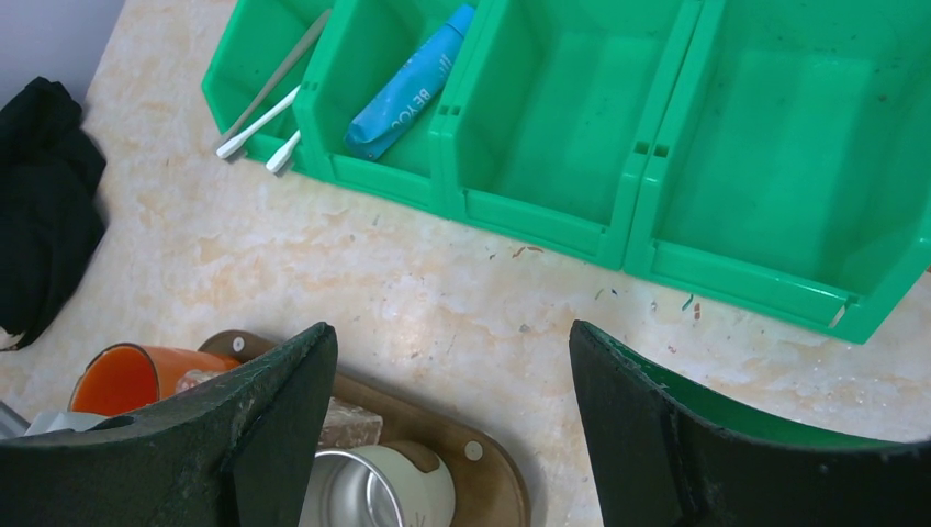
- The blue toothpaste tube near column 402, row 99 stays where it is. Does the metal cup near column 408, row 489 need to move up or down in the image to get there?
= up
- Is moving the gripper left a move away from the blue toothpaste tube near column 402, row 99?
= no
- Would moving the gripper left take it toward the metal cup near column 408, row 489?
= yes
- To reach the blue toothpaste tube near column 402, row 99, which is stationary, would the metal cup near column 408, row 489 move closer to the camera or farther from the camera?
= farther
